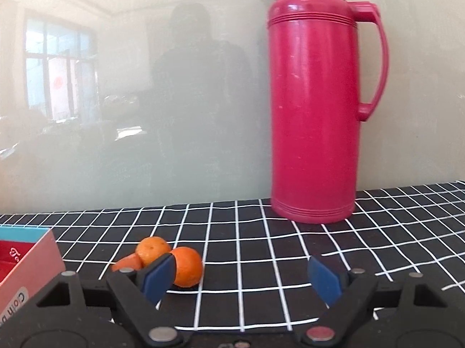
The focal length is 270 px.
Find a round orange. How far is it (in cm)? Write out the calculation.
Position in the image: (188, 260)
Edge pixels: (185, 246), (189, 286)
Size in the image = √((189 - 185)² + (286 - 246)²) = 40 px
Physical size ≈ 3.8 cm
Depth = focal length · physical size / size in the image = 270 · 3.8 / 40 = 25.6 cm
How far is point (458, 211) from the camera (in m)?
0.344
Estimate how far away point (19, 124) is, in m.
0.390
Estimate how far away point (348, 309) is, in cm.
6.6
